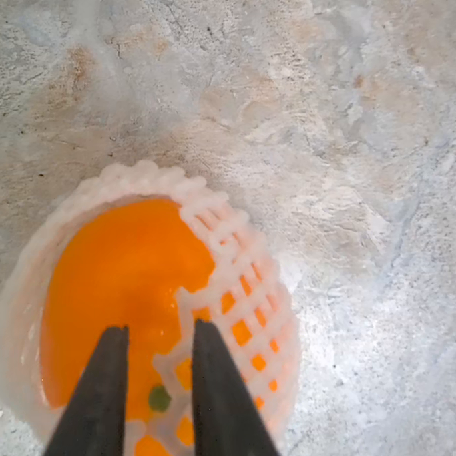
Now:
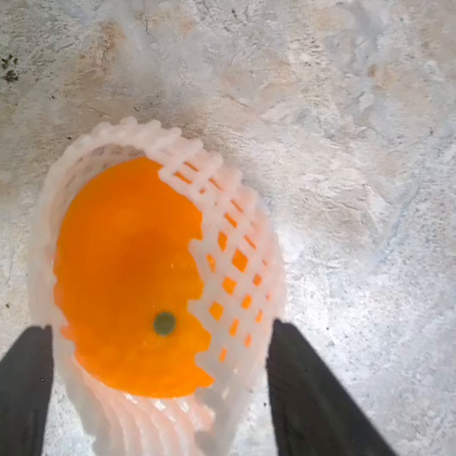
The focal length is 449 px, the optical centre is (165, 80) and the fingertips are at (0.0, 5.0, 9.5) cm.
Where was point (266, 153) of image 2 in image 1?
[253, 177]
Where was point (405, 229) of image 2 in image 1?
[408, 248]
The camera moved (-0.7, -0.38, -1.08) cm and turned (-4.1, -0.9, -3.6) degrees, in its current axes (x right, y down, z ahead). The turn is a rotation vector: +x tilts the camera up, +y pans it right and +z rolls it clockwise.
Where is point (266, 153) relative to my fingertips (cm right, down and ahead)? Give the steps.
Same point in image 1: (253, 177)
Lens distortion: small
Corrected for the turn = (253, 177) rotated by (4.1, 0.9, 3.6) degrees = (254, 150)
Parallax in x = 254 − 266 = -12 px
Pixels from centre = 254 − 165 = 89 px
Depth = (focal length × move right − pixels from centre × move ahead) / parallax = (449 × (-0.7) − 89 × (-1.08)) / (-12) = (-314.3 − (-96.12)) / (-12) = -218.18 / (-12) = 18.2 cm
Right of the camera ≈ 4.1 cm
Down from the camera ≈ 2.8 cm
Offset = (right, down, depth) − fingertips = (4.1, 2.8, 18.2) − (0.0, 5.0, 9.5) = (4.1, -2.2, 8.7) cm
Between the fingers? no
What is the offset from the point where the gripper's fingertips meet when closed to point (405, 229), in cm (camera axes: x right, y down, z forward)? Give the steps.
Same point in image 1: (408, 248)
Lens distortion: small
Corrected for the turn = (408, 248) rotated by (4.1, 0.9, 3.6) degrees = (401, 228)
Parallax in x = 401 − 405 = -4 px, too small to triangulate
Depth ≈ 18.9 cm
Right of the camera ≈ 10.1 cm
Down from the camera ≈ 5.9 cm
Offset = (right, down, depth) − fingertips = (10.1, 5.9, 18.9) − (0.0, 5.0, 9.5) = (10.1, 0.9, 9.4) cm
Between the fingers? no
